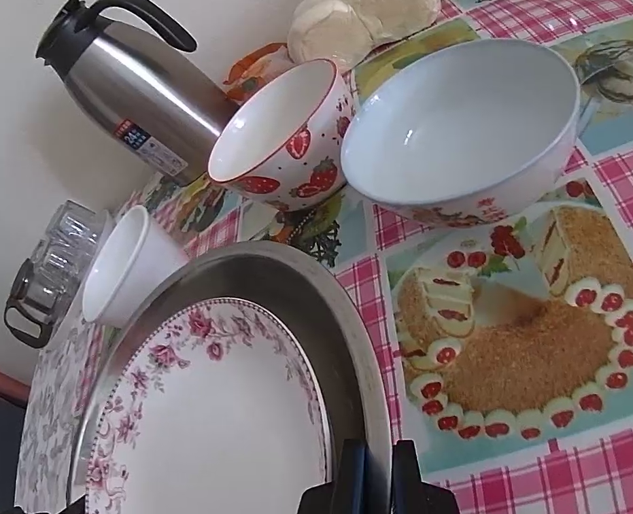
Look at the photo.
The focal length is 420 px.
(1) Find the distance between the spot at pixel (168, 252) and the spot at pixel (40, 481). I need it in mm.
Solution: approx 412 millimetres
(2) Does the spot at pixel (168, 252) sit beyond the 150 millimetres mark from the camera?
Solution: Yes.
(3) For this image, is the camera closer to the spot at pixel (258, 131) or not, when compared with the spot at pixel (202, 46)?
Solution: Yes.
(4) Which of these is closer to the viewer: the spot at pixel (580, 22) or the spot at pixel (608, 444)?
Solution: The spot at pixel (608, 444), by the look of it.
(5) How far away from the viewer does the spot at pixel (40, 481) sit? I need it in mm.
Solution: Roughly 433 millimetres.
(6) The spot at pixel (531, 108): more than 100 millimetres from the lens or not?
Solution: Yes.
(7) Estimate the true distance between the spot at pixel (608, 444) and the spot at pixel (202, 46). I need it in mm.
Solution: 612 millimetres or so.
